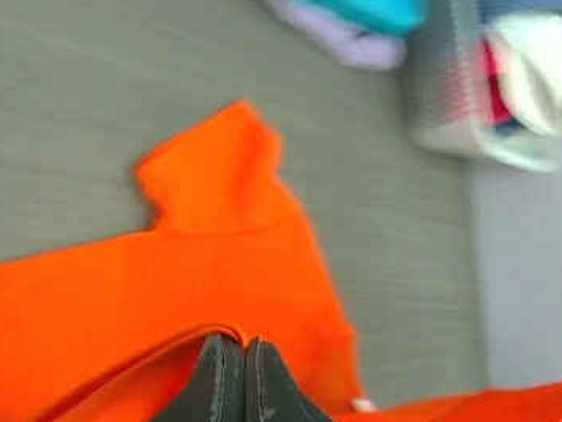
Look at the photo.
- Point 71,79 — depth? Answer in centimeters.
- 45.1 cm
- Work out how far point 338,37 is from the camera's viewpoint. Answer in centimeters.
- 69.8 cm
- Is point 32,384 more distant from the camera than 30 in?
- nope
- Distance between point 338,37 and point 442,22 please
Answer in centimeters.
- 14.9 cm
